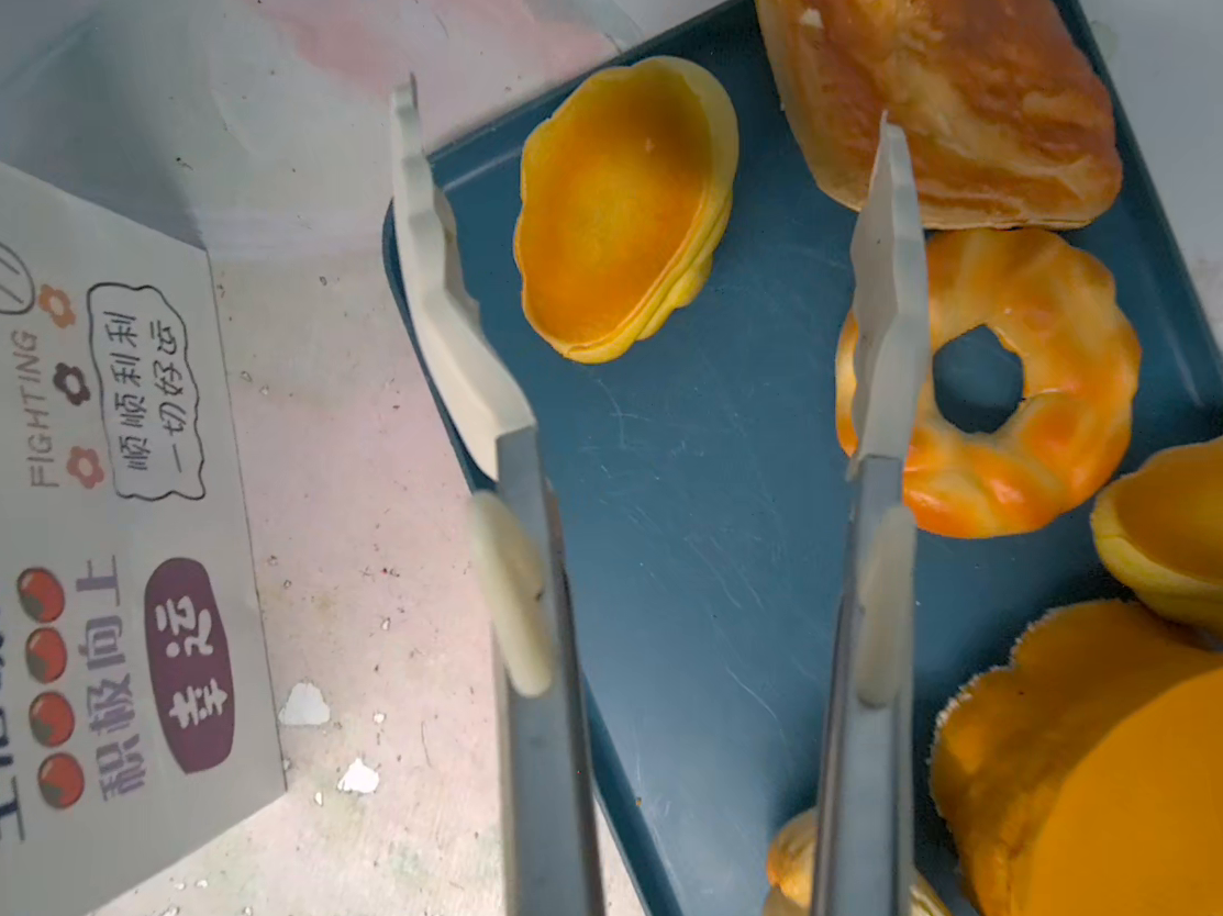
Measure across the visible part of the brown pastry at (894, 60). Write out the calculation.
True span ≈ 8.9 cm
Edges: (774, 76), (1069, 37)
Span in pixels = √((1069 - 774)² + (76 - 37)²) = 298 px
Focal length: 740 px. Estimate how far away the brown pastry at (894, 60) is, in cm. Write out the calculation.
Depth = focal length · true span / span in pixels = 740 · 8.9 / 298 = 22.1 cm
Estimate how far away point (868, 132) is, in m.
0.226
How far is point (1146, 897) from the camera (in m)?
0.200
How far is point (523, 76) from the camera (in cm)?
28.9
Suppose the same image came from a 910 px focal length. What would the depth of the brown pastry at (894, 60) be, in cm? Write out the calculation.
Depth = focal length · true span / span in pixels = 910 · 8.9 / 298 = 27.2 cm
